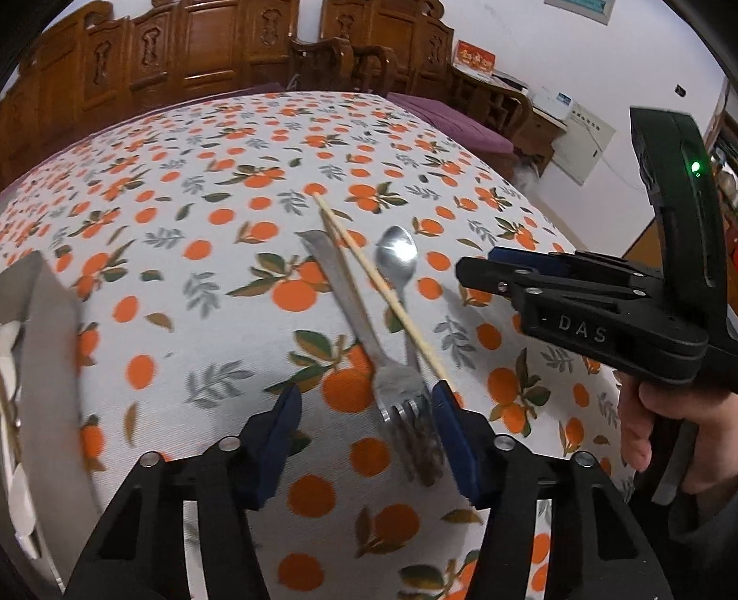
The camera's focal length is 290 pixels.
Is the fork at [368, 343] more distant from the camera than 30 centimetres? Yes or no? No.
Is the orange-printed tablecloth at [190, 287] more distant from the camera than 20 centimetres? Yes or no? No.
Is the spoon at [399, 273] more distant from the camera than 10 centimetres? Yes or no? Yes.
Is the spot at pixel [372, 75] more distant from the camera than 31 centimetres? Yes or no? Yes.
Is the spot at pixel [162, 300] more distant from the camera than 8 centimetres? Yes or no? Yes.
